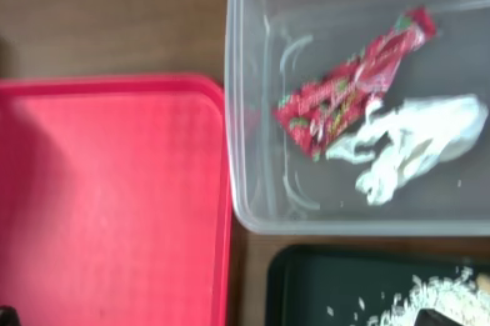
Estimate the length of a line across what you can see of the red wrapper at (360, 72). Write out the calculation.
Real span ≈ 13.4 cm
Endpoints: (291, 136), (426, 12)
Span in pixels = √((426 - 291)² + (136 - 12)²) = 183 px
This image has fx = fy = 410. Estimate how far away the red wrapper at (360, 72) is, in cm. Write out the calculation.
Distance from the camera = focal length × real span / span in pixels = 410 × 13.4 / 183 = 30.0 cm
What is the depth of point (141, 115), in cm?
37.8
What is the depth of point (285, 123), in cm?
32.6
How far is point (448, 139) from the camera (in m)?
0.27
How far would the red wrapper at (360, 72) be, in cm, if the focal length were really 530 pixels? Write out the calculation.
Distance from the camera = focal length × real span / span in pixels = 530 × 13.4 / 183 = 38.8 cm
